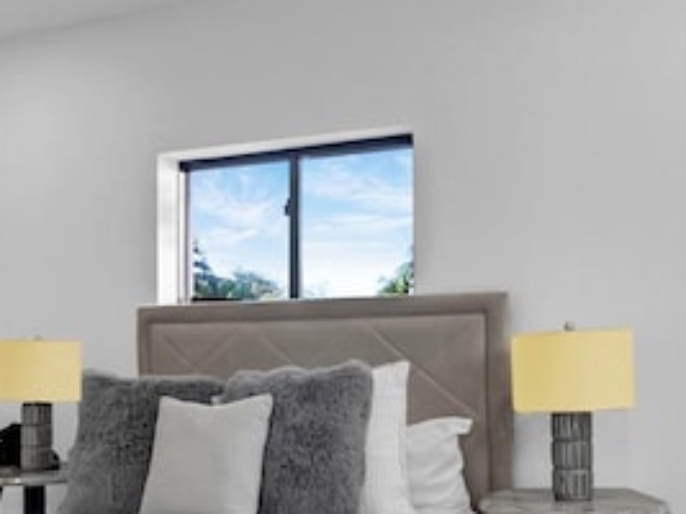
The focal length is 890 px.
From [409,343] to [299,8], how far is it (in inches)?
61.1

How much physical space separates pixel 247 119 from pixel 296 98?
26cm

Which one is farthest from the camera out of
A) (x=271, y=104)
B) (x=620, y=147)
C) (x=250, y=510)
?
(x=271, y=104)

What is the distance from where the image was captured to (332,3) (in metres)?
3.91

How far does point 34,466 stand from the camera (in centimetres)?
386

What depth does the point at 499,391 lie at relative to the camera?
3.39 meters

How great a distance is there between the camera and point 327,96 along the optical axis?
388 centimetres

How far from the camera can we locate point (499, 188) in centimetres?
354

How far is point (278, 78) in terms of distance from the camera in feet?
13.1

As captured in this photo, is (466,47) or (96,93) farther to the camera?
(96,93)

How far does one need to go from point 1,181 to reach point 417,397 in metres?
2.54

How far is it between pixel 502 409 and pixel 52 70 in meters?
2.81

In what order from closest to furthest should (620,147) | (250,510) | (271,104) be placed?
(250,510) → (620,147) → (271,104)

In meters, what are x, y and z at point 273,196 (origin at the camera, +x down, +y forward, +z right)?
(-0.28, 4.22, -0.33)

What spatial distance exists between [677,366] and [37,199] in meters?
3.13

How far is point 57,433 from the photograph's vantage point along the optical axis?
4374 millimetres

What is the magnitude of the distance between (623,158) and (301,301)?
1396 millimetres

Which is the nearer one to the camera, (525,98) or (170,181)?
(525,98)

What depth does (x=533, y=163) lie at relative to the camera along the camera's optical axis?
3.49 metres

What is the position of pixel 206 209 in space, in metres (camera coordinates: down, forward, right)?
(-0.23, 4.39, -0.67)

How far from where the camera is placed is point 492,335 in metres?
3.41

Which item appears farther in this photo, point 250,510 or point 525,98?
point 525,98

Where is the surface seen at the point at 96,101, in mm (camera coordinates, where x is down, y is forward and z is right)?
(-752, 4427, -1209)
